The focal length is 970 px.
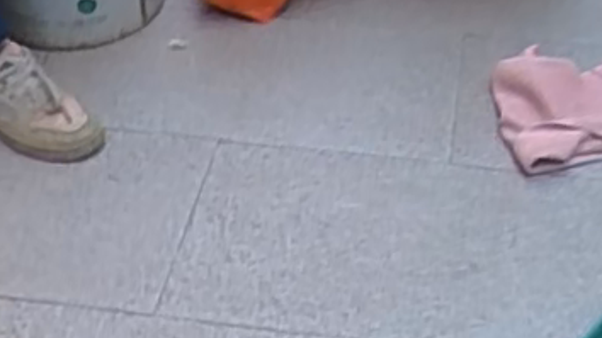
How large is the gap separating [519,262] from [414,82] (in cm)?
34.3

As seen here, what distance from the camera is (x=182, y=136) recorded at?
4.231ft

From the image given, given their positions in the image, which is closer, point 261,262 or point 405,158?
point 261,262

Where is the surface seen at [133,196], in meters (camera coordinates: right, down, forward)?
(-0.212, 0.034, 1.228)

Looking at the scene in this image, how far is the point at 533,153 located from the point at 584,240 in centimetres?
14.6

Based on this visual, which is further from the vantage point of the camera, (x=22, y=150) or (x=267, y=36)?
(x=267, y=36)

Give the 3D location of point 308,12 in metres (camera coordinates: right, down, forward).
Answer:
(0.012, -0.250, 1.545)

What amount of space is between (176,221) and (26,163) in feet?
0.822

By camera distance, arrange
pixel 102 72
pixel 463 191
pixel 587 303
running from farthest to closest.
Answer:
pixel 102 72
pixel 463 191
pixel 587 303

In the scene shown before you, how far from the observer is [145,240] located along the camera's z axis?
1.138 meters

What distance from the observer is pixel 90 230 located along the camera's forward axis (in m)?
1.182

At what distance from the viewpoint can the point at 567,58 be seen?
1392 millimetres

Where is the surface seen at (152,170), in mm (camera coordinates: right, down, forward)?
(-192, 2, 1251)

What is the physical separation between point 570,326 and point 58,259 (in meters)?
0.602

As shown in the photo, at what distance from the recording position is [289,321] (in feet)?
3.469

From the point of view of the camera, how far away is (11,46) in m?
1.278

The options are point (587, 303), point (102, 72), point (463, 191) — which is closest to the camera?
point (587, 303)

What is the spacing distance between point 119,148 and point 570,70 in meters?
0.630

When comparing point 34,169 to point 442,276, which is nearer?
point 442,276

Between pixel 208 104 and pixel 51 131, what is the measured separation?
8.32 inches

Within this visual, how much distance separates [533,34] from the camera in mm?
1450

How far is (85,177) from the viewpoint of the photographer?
1260 mm

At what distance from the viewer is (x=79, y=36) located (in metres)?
1.443
